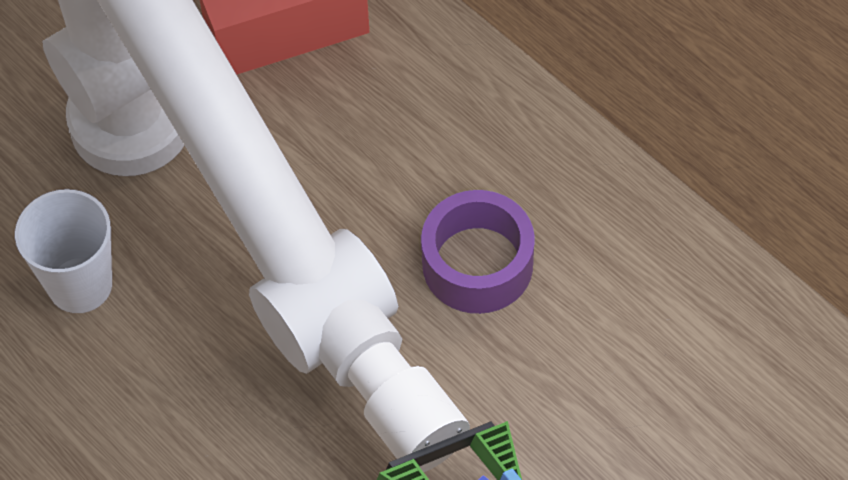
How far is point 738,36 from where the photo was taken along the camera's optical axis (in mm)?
3275

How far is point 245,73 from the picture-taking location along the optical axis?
2124 millimetres

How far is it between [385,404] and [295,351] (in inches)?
4.16

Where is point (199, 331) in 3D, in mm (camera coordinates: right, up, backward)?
(-201, -82, -1988)

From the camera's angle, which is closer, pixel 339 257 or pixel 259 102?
pixel 339 257

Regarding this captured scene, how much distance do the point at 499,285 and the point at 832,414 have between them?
0.311 m

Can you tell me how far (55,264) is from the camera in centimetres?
201.2

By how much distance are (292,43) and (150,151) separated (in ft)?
0.586

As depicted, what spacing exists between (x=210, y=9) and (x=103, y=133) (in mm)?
152

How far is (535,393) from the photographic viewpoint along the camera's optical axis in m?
1.952

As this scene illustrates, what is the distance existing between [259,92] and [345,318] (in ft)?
1.141

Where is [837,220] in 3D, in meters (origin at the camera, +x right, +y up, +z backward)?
(0.580, 0.027, -3.118)

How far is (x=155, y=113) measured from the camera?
204.8cm

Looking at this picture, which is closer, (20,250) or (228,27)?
(20,250)

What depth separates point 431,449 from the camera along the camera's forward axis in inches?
71.00

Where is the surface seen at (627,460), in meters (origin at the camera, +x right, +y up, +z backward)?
(0.176, -0.190, -1.919)

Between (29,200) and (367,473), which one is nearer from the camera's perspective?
(367,473)

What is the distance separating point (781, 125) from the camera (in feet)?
10.490

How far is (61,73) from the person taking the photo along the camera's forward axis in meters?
1.990

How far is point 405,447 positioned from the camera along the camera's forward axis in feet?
5.901

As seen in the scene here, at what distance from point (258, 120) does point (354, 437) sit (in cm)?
29.8
